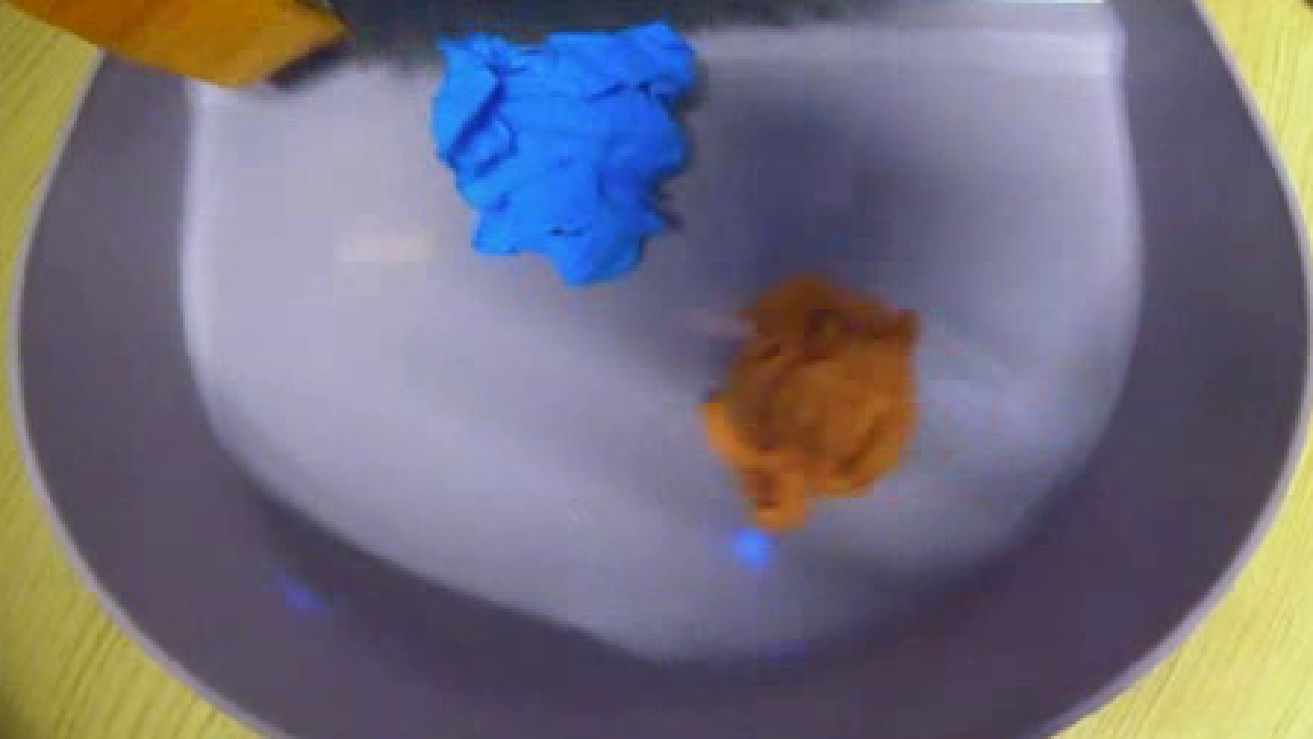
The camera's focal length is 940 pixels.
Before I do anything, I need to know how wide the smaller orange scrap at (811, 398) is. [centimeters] 3
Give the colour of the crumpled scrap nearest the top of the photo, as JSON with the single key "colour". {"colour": "blue"}
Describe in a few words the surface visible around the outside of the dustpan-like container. Yellow, wood-grain-like surface
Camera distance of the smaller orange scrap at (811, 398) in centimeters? 15
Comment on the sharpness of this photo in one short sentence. The photo is rather blurry, with soft edges and little fine detail.
